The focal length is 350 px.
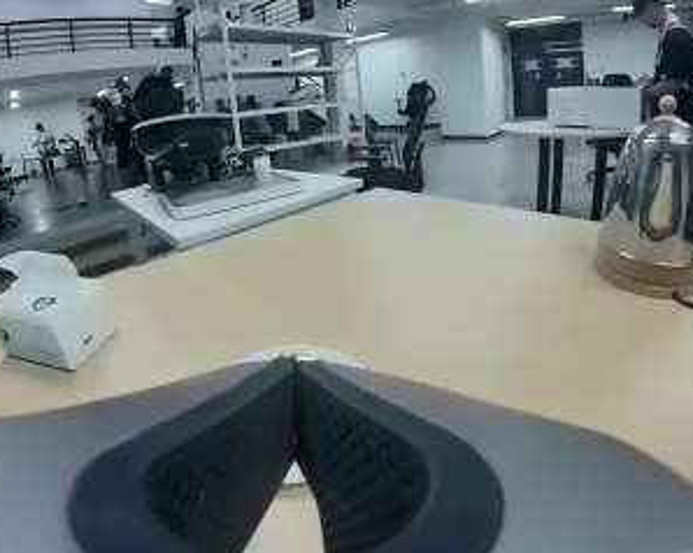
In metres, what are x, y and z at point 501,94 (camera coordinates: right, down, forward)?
(2.457, -2.662, 4.721)

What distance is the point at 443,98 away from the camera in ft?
16.154

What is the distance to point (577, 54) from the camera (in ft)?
13.267

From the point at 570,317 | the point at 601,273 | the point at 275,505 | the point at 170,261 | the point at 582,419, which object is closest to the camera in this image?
the point at 275,505

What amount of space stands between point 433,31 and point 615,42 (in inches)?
108.12

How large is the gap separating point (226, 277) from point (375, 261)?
9.28 inches

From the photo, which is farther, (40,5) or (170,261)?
(40,5)

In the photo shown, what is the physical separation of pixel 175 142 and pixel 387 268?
619 millimetres

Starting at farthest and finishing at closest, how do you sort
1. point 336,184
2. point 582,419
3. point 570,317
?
1. point 336,184
2. point 570,317
3. point 582,419

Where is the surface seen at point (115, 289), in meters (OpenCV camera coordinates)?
(-0.369, 0.036, 0.504)

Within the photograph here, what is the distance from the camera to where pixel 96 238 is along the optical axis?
105.65 inches

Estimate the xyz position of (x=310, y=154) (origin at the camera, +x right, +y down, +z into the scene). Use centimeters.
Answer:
(-47.2, -163.7, 450.5)

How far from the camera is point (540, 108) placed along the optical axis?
15.216 feet

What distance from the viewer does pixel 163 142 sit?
77.7cm

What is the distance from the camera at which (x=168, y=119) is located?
2.310 feet

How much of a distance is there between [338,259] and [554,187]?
2.440 metres

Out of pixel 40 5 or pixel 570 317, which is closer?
pixel 570 317

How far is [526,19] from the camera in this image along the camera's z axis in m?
4.066

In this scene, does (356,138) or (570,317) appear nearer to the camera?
(570,317)

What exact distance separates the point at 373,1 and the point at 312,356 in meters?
5.377

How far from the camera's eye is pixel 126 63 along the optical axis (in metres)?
5.101

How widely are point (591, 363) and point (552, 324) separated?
2.74 inches

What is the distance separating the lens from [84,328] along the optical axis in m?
0.347
